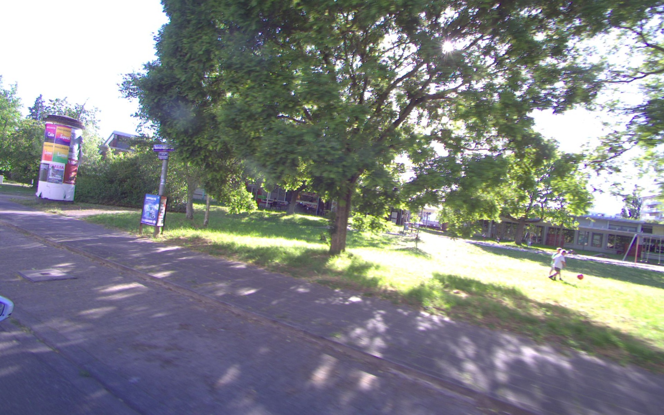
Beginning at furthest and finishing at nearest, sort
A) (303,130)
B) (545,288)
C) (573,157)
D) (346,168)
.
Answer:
(545,288)
(573,157)
(346,168)
(303,130)

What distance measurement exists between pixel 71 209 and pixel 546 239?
53326mm

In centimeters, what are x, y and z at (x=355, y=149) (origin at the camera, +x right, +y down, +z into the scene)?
(36, -109, 569)

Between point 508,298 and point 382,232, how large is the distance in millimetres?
4402

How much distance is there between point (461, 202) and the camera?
5599mm

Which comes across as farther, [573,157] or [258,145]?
[573,157]

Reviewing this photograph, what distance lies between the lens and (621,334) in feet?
17.6

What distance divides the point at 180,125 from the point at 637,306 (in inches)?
468

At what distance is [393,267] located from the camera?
940 centimetres

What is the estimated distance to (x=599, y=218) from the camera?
152ft

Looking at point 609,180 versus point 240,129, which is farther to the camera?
point 609,180

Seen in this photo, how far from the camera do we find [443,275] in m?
9.56

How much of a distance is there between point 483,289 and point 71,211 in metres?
17.1

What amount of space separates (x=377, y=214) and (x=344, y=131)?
205 inches

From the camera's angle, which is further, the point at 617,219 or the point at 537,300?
the point at 617,219

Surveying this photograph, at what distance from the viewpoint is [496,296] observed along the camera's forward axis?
744 centimetres

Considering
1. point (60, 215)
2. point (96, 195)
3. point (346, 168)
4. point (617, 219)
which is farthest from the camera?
point (617, 219)

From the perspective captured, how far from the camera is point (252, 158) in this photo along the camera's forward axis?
589 centimetres

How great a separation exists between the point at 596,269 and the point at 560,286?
47.8ft

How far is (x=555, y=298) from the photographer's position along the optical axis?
8.05 meters

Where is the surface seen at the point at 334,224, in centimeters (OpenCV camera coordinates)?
(2, 21, 981)

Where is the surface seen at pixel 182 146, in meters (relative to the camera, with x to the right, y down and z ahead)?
(-3.55, -1.60, 8.04)

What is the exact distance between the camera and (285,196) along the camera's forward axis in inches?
1573
